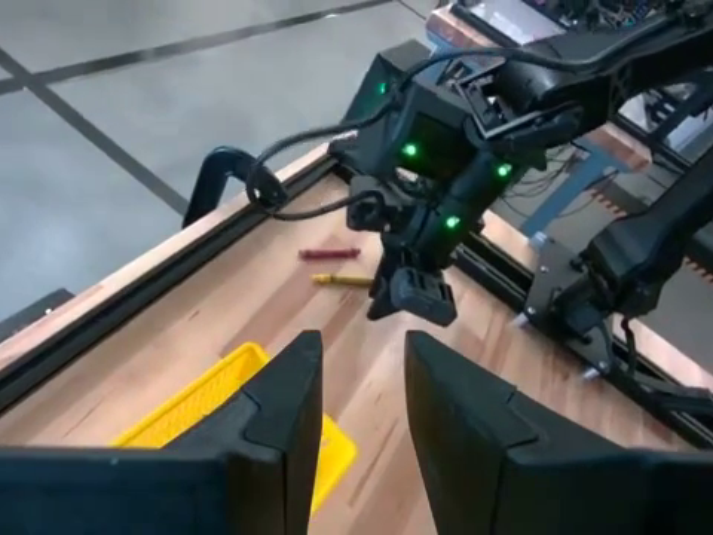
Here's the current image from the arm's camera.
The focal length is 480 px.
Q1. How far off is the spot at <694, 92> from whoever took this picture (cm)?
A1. Around 149.2 cm.

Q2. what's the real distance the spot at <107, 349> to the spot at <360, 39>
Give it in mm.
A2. ~3607 mm

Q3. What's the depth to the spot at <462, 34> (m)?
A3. The spot at <462, 34> sits about 1.457 m away.

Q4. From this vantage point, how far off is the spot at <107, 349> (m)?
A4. Maybe 0.358 m.

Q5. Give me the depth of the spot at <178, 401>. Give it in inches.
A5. The spot at <178, 401> sits about 12.0 in away.

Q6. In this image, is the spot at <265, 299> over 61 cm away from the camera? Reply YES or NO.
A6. NO

